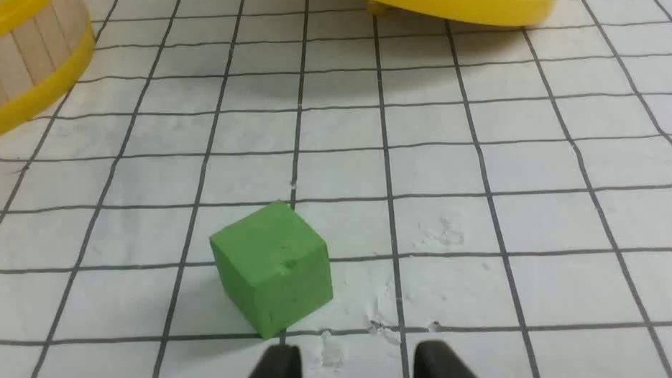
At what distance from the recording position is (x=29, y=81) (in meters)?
0.380

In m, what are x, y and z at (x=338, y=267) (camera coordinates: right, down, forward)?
(0.001, 0.035, 0.285)

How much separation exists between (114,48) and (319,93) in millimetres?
155

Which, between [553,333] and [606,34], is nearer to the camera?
[553,333]

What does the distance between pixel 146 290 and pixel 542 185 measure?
19.2 centimetres

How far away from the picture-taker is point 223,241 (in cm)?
25.1

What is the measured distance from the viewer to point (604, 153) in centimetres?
33.5

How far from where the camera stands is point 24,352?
10.22 inches

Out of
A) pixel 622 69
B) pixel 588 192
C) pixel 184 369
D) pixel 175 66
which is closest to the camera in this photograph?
pixel 184 369

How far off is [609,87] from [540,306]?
0.174 metres

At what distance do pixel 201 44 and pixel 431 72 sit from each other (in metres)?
0.157

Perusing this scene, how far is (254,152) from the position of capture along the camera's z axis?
1.154 ft

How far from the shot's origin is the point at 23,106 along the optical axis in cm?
38.1

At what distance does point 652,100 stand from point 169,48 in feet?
0.984

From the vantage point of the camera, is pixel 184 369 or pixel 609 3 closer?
pixel 184 369

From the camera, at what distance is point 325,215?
1.021ft

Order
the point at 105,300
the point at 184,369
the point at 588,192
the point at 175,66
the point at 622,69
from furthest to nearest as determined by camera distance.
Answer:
the point at 175,66
the point at 622,69
the point at 588,192
the point at 105,300
the point at 184,369

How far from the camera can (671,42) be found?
41.3 centimetres

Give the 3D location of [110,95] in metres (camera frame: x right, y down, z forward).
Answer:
(-0.138, -0.057, 0.402)

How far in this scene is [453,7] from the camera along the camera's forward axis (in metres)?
0.349

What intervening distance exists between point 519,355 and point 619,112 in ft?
0.580

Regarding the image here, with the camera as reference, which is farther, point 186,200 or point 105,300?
point 186,200

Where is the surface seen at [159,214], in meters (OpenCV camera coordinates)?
(-0.087, 0.013, 0.319)
